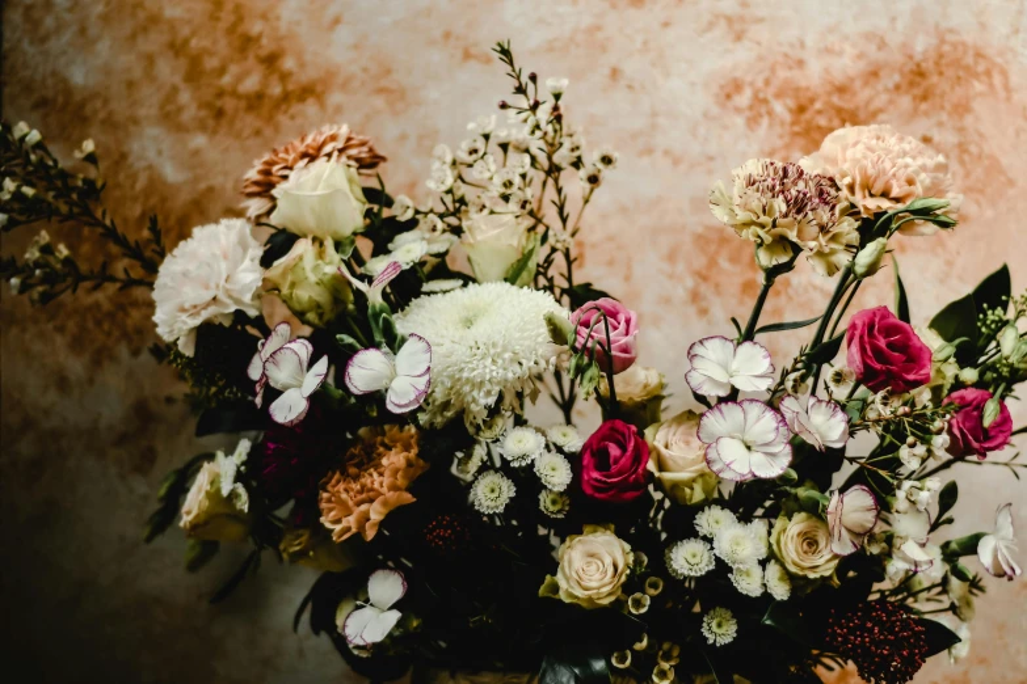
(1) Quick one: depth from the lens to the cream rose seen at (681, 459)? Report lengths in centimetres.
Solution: 57.2 centimetres
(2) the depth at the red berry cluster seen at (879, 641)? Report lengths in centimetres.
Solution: 54.8 centimetres
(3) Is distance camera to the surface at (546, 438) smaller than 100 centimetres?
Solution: yes
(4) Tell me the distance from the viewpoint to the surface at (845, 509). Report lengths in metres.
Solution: 0.537 metres
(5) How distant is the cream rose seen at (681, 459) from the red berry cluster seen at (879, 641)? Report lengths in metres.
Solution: 0.127 metres
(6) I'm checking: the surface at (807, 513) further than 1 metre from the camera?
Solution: no
